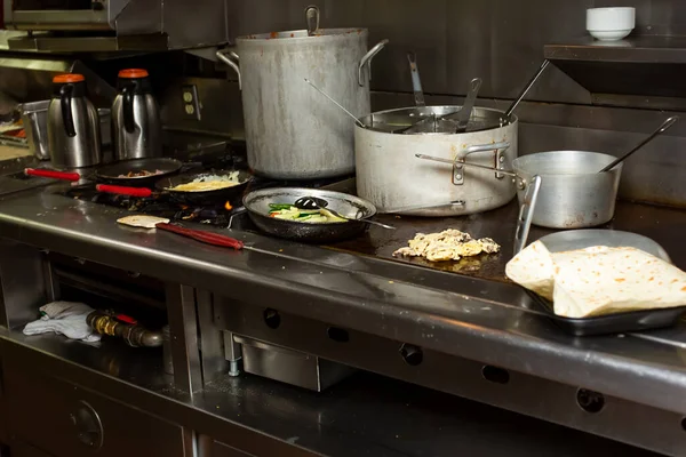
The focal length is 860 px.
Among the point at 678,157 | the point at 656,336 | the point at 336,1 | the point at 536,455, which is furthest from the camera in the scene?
the point at 336,1

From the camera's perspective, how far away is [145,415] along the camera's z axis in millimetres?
1951

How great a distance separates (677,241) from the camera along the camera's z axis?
175cm

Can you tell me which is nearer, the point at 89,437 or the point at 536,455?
the point at 536,455

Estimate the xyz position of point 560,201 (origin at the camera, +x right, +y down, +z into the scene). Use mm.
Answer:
(448, -55, 1774)

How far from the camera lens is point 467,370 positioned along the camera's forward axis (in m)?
1.49

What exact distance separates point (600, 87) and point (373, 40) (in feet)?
2.39

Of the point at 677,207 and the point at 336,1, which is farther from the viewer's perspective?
the point at 336,1

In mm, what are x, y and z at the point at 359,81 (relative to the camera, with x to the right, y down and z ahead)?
(43, -380, 2234)

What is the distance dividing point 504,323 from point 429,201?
595 millimetres

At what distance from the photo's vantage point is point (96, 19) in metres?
2.47

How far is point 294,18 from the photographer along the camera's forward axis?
2.67 metres

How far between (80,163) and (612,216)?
159cm

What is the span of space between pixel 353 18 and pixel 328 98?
0.47 meters

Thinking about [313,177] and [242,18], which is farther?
[242,18]

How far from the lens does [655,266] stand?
1.36 m

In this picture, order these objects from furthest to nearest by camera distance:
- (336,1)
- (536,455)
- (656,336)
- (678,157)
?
(336,1) → (678,157) → (536,455) → (656,336)

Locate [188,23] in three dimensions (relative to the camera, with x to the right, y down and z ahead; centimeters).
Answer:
(-48, -64, 269)

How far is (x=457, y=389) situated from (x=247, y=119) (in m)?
1.06

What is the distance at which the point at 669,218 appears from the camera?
1.93m

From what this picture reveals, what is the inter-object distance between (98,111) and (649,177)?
1.79 metres

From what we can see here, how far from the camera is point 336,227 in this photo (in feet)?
5.90

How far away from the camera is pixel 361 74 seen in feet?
7.34
